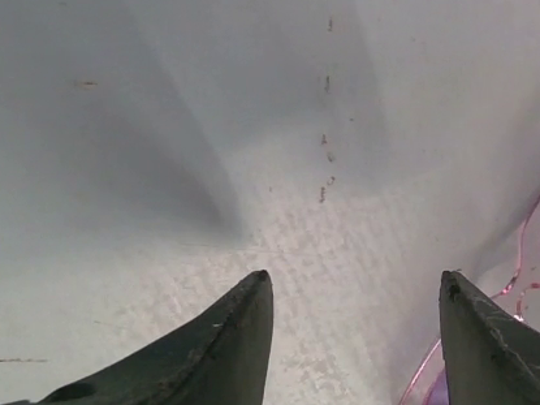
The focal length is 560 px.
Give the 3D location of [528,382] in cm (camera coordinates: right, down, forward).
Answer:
(3.5, 2.4, 7.0)

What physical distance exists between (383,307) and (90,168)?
100 mm

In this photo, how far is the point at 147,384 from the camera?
0.257 feet

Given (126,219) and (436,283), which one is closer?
(126,219)

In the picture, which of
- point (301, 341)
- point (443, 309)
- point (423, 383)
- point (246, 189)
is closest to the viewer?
point (443, 309)

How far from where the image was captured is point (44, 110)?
13.4 centimetres

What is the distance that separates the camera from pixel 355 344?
0.188m

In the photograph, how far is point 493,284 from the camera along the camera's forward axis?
190mm

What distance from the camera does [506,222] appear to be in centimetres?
17.8

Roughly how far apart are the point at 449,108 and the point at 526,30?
30mm

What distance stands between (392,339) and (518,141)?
8.0 cm

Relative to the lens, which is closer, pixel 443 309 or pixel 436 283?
pixel 443 309

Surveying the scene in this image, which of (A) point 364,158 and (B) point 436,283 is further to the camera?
(B) point 436,283

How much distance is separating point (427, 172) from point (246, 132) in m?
0.056

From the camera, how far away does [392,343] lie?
0.627 ft

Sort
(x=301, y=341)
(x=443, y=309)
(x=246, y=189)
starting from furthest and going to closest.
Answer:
(x=301, y=341)
(x=246, y=189)
(x=443, y=309)

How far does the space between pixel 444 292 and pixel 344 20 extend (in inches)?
2.79

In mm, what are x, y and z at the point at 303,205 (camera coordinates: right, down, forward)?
(10, 1, 159)

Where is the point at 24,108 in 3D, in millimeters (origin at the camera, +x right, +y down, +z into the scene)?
(-53, -21, 133)

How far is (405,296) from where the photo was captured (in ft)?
0.600

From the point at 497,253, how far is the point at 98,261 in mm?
126

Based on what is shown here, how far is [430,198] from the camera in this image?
167 mm

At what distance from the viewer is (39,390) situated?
168 mm
